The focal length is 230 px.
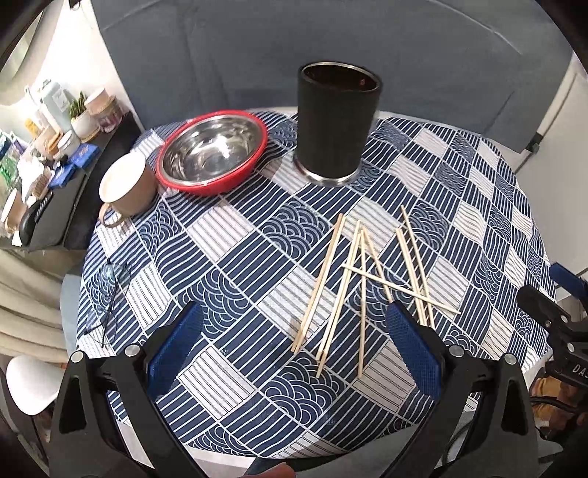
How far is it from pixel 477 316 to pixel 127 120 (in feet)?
2.608

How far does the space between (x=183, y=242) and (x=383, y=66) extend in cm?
48.6

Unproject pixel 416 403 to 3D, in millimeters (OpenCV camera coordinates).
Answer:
(158, 211, 202)

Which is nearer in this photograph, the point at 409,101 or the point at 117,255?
the point at 117,255

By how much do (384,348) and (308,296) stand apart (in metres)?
0.118

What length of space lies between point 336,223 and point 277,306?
138 mm

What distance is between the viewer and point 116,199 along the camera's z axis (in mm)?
259

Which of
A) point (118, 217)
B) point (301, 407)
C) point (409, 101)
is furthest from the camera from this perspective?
point (409, 101)

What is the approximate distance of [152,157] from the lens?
38.4 cm

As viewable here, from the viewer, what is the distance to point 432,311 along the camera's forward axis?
0.845ft

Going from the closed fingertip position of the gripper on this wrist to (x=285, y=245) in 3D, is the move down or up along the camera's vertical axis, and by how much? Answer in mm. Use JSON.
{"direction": "up", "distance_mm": 26}

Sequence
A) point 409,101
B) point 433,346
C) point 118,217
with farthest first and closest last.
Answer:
point 409,101 → point 118,217 → point 433,346

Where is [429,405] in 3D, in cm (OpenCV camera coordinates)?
(18.0, 21.9, 19.7)

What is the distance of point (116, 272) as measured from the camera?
0.275 metres

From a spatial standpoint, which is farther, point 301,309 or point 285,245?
point 285,245

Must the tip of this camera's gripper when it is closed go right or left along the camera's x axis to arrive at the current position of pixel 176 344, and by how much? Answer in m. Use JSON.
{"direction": "left", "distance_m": 0.048}

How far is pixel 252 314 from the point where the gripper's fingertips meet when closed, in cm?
15.0

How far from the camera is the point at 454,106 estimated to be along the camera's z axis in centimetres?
37.9

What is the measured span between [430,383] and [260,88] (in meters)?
0.501

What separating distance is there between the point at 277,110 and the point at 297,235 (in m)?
0.303

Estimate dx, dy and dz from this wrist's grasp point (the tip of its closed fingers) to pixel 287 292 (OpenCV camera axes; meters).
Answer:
(-0.007, 0.030, 0.142)

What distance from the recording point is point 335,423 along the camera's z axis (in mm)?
199

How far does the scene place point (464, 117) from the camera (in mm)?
397

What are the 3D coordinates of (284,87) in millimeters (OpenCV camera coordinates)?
(-17, -309, 388)

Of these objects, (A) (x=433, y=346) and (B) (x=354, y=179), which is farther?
(B) (x=354, y=179)

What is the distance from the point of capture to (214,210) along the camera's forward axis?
0.325m

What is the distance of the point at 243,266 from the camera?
0.288m
